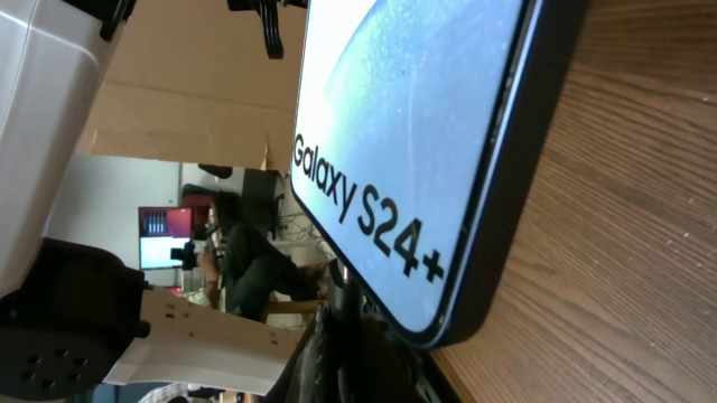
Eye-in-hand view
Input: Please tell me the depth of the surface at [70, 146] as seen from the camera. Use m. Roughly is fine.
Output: 0.20 m
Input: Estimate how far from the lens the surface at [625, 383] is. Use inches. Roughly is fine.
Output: 10 in
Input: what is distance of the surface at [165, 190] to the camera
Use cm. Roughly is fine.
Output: 355 cm
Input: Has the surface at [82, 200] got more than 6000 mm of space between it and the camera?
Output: no
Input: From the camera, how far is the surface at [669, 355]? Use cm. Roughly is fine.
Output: 24 cm
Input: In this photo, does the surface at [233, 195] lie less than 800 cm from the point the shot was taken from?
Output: yes
